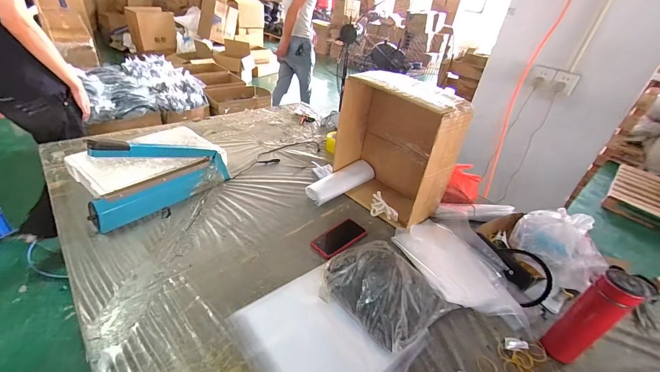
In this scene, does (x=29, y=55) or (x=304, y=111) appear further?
(x=304, y=111)

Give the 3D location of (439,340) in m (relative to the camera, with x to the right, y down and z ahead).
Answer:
(0.240, 0.338, 0.655)

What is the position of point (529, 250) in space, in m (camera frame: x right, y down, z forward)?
(0.535, 0.173, 0.803)

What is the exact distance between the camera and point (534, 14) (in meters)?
1.336

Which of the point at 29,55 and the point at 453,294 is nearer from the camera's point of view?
the point at 453,294

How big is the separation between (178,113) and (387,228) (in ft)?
5.671

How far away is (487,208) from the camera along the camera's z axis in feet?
3.278

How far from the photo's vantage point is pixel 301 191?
1063 mm

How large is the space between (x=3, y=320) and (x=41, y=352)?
1.024ft

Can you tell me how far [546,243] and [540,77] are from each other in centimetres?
93.7

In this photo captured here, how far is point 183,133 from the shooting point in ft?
3.744

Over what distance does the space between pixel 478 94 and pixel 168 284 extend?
1.644m

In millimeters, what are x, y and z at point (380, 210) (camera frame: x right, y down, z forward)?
(165, 81, 986)

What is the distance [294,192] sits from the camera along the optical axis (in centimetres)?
105.4

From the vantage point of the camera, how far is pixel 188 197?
948mm

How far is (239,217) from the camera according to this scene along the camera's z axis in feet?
2.975

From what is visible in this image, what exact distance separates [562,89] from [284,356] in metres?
1.535

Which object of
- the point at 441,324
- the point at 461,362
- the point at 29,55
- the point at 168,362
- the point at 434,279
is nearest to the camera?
the point at 168,362

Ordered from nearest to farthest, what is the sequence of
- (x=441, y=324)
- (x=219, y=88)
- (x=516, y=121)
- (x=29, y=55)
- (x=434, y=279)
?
(x=441, y=324), (x=434, y=279), (x=29, y=55), (x=516, y=121), (x=219, y=88)

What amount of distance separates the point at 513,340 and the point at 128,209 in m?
1.011

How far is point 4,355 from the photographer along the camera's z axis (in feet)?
3.983

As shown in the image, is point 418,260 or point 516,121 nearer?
point 418,260

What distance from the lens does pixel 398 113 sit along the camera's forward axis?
100.6 cm
